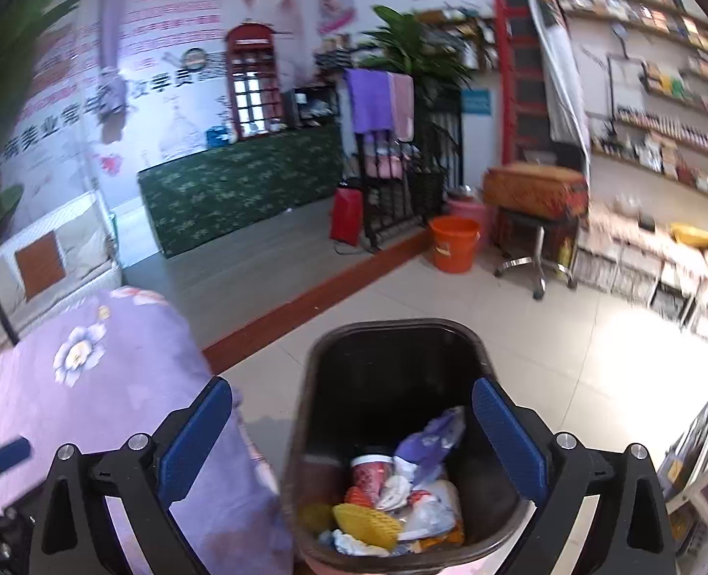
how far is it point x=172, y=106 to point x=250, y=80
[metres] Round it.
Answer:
Around 0.8 m
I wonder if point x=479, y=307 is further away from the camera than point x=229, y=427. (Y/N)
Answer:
Y
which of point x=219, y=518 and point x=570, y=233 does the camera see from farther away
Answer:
Point x=570, y=233
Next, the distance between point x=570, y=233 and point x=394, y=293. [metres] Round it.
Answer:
Around 1.1 m
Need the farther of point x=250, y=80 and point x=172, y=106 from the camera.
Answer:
Point x=250, y=80
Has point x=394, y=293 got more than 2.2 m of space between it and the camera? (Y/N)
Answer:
N
